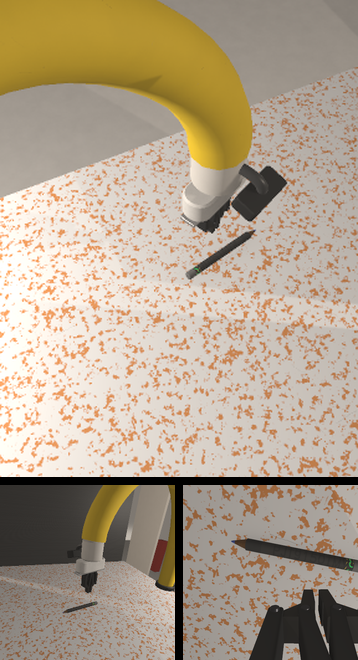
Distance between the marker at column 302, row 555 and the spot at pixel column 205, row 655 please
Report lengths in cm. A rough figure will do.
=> about 19 centimetres
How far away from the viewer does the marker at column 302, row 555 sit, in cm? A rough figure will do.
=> about 17 centimetres
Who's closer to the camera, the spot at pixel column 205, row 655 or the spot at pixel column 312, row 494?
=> the spot at pixel column 312, row 494
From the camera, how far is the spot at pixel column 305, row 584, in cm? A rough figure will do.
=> about 19 centimetres
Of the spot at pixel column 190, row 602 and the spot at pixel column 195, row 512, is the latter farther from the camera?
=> no
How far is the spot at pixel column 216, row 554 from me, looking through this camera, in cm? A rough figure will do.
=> about 20 centimetres
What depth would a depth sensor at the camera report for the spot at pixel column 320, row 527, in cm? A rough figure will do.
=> about 17 centimetres
